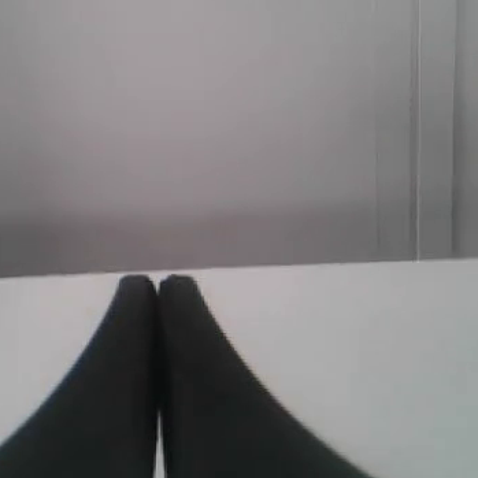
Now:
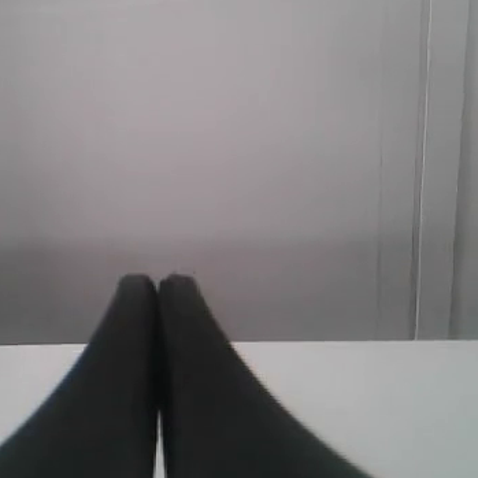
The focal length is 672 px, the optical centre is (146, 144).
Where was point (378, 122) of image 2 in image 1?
[374, 86]
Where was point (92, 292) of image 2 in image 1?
[97, 264]
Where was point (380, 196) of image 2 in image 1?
[378, 160]
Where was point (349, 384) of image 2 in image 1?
[345, 292]
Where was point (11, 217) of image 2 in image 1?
[18, 189]
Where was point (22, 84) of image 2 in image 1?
[28, 56]
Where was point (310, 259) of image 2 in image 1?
[311, 226]
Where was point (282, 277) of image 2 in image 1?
[285, 245]
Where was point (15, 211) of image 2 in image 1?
[22, 183]
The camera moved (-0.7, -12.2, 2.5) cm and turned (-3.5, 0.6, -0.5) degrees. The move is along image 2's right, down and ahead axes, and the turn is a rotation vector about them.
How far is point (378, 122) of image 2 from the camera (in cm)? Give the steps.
In image 1: (374, 86)
Lens distortion: small
With the camera's turn undone = (374, 86) rotated by (3.5, -0.6, 0.5) degrees = (368, 47)
Shift in y = 47 - 122 = -75 px
Pixels from centre = 47 - 144 = -97 px
Depth = (focal length * move down - pixels from centre * move ahead) / shift = (672 * (-12.2) - (-97) * 2.5) / (-75) = (-8198.4 - (-242.5)) / (-75) = -7955.9 / (-75) = 106.1 cm
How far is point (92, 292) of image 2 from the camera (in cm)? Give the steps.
In image 1: (97, 264)
Lens distortion: small
With the camera's turn undone = (97, 264) rotated by (3.5, -0.6, 0.5) degrees = (90, 222)
Shift in y = 222 - 292 = -70 px
Pixels from centre = 222 - 144 = 78 px
Depth = (focal length * move down - pixels from centre * move ahead) / shift = (672 * (-12.2) - 78 * 2.5) / (-70) = (-8198.4 - 195) / (-70) = -8393.4 / (-70) = 119.9 cm
